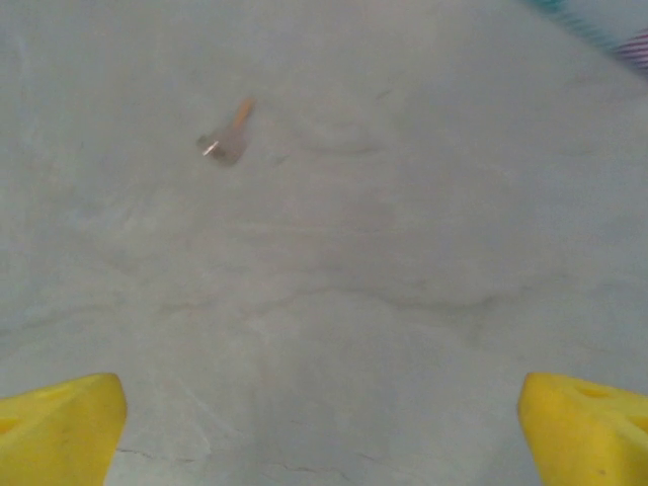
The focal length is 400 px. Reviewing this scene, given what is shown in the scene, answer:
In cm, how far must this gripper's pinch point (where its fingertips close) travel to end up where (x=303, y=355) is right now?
17.7

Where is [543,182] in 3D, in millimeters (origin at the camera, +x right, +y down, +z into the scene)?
(206, -56, 362)

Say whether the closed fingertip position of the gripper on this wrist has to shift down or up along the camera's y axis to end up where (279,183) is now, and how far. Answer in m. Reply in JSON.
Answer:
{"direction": "up", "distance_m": 0.078}

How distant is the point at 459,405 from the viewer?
29.2cm

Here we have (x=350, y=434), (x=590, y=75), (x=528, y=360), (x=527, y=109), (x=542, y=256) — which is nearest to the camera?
(x=350, y=434)

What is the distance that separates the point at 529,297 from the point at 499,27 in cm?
26.3

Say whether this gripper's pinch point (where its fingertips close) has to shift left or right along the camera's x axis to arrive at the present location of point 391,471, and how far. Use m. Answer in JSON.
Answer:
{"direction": "right", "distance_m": 0.049}

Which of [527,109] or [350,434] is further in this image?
[527,109]

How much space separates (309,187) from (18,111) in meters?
0.189

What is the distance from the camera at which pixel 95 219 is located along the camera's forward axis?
0.244 metres

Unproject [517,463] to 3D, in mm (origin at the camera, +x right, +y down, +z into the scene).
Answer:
(150, 165, 296)

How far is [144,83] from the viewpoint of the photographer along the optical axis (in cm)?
27.0

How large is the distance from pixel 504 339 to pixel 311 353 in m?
0.160

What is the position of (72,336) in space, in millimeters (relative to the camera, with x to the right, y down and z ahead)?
(-142, 53, 228)

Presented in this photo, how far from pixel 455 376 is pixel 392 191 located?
147 mm

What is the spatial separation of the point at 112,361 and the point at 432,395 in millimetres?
215

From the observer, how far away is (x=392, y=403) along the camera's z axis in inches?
10.89

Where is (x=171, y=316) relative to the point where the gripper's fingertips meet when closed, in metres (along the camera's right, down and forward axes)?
(-0.092, 0.010, 0.153)

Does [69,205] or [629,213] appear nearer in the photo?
[69,205]

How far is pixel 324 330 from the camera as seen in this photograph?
273mm

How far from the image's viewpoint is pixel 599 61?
42.3cm

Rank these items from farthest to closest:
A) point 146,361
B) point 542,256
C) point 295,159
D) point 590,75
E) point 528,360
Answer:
point 590,75
point 542,256
point 528,360
point 295,159
point 146,361

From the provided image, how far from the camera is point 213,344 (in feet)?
0.819

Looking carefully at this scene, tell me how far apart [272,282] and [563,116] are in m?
0.334

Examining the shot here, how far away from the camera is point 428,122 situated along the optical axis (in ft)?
1.103

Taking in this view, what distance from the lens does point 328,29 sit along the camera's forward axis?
12.77 inches

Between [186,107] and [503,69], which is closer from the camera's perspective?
[186,107]
